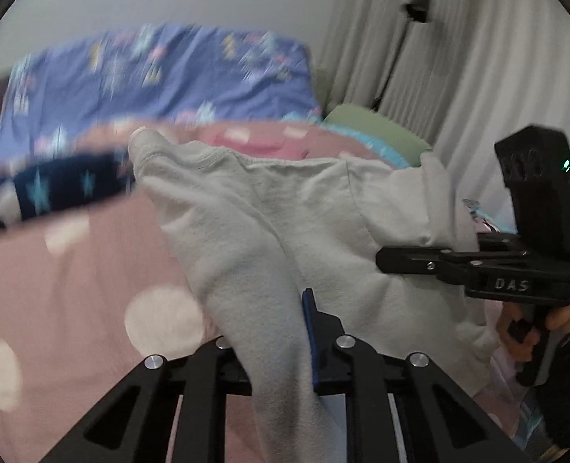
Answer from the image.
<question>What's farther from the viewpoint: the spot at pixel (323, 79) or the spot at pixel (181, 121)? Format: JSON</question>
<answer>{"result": "spot at pixel (323, 79)"}</answer>
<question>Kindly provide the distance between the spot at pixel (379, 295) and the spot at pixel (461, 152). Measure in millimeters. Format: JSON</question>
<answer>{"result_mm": 1068}</answer>
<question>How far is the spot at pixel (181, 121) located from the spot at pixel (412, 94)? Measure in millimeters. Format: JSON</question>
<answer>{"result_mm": 1029}</answer>
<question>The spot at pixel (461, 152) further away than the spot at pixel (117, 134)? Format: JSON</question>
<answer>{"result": true}</answer>
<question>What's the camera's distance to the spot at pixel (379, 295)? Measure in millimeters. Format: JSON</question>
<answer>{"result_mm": 153}</answer>
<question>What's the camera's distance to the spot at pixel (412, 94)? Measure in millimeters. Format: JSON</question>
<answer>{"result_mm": 894}</answer>
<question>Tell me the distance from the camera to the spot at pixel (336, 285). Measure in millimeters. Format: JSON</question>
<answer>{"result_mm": 156}</answer>
